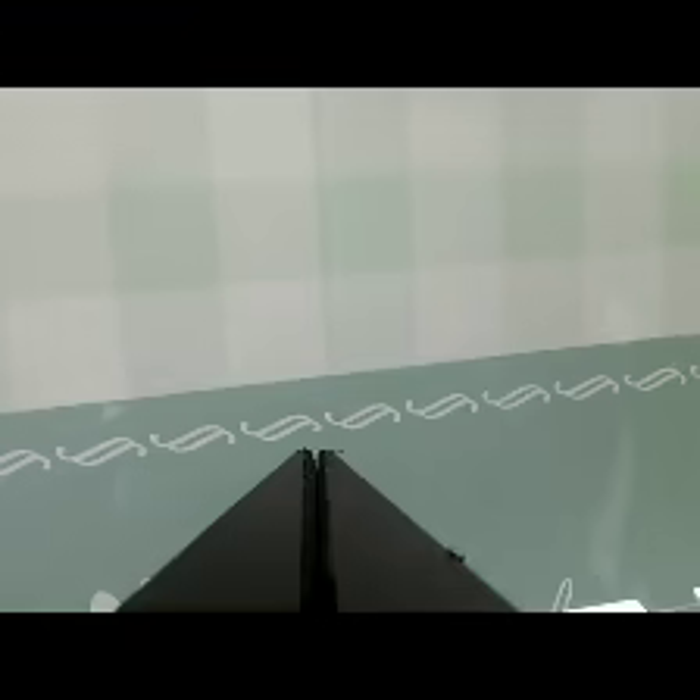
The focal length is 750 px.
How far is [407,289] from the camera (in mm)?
307

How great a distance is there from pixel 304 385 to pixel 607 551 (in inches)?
6.67

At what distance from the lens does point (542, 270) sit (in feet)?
1.057

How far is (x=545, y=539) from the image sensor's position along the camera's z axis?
0.343 m

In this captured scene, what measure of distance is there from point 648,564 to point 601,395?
3.53 inches

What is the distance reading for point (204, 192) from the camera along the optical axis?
0.919ft

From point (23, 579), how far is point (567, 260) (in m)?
0.256

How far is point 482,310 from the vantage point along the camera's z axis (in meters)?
0.318

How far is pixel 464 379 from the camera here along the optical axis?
0.320 metres

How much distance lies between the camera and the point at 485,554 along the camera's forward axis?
336 mm

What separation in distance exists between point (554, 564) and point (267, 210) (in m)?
0.206

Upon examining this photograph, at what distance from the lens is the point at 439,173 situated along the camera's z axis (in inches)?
11.92

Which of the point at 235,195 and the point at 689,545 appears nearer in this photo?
the point at 235,195

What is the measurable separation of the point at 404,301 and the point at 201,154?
9.9 cm

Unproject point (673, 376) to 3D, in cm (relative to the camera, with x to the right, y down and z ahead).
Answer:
(16.1, 0.7, 34.8)

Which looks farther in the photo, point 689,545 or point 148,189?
point 689,545

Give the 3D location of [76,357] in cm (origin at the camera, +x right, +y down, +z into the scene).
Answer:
(-9.2, -0.2, 27.7)

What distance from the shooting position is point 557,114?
312 mm

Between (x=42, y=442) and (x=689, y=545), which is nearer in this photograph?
(x=42, y=442)

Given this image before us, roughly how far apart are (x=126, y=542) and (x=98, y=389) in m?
0.062

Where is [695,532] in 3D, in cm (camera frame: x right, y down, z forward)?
(17.9, 8.3, 36.5)
